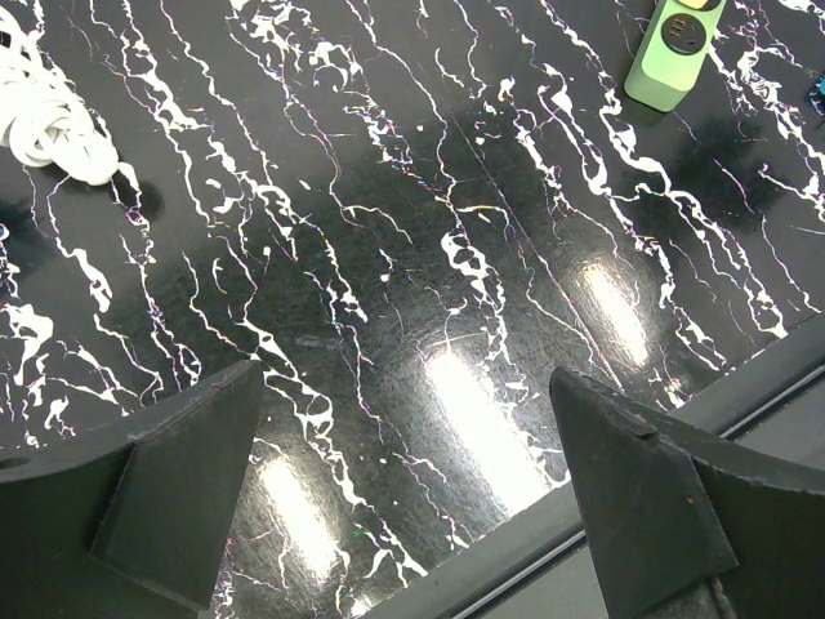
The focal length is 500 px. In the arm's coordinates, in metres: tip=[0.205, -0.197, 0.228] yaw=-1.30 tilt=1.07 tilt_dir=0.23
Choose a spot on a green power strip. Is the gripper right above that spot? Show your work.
Green power strip: at (674, 48)
Where the gripper would land: (387, 400)
Offset right in the picture: about 0.220 m
Offset up in the picture: about 0.276 m
Picture right, in the arm's axes = (cos(yaw), sin(yaw)) = (cos(-1.30), sin(-1.30)) = (0.267, -0.964)
Picture up, in the arm's axes = (-sin(yaw), cos(yaw)) = (0.964, 0.267)
Move = offset right * picture right + offset up * picture up = 0.220 * (0.267, -0.964) + 0.276 * (0.964, 0.267) = (0.325, -0.138) m
New position = tip + move = (0.205, -0.197) + (0.325, -0.138) = (0.530, -0.335) m
Distance to move = sqrt(0.325^2 + (-0.138)^2) = 0.353 m
Lined up (within 0.02 m)? 0.353 >= 0.02, so no
